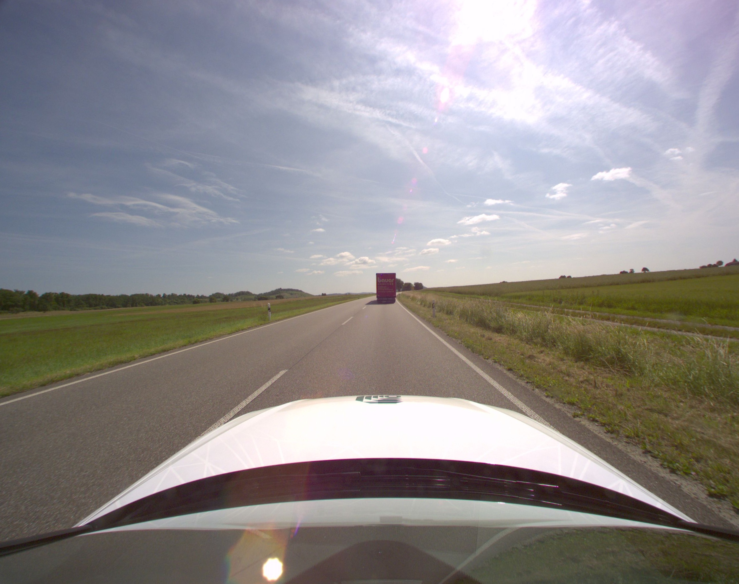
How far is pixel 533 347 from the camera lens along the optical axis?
7127mm

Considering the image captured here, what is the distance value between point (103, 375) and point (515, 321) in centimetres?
1092

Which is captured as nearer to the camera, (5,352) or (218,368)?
(218,368)

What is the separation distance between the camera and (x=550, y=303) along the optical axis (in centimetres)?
1954

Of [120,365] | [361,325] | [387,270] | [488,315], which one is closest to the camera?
[120,365]

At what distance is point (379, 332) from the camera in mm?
10192

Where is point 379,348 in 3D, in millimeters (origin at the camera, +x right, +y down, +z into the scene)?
(123, 1551, 7537)

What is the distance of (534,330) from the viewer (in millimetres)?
7906

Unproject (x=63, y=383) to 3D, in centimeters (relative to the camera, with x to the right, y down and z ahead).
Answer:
(-583, 173, 517)

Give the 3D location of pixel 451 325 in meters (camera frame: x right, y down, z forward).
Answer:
(3.34, 1.50, 12.03)

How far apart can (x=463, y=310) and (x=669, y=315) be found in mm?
8100

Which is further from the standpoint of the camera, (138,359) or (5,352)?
(5,352)

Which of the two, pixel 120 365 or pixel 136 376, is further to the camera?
pixel 120 365

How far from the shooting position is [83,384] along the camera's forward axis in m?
5.06

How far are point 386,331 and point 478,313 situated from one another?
4.12 meters

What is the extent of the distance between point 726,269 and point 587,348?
4578 cm

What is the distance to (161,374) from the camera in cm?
542

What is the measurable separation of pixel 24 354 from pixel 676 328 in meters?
27.7

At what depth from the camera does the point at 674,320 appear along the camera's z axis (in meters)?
9.52

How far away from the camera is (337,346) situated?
7900 mm

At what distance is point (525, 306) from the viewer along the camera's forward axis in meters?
19.4

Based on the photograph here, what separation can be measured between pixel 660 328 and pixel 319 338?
10.7m

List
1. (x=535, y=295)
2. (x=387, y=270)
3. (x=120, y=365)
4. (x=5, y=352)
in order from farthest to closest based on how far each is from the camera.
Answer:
1. (x=387, y=270)
2. (x=535, y=295)
3. (x=5, y=352)
4. (x=120, y=365)
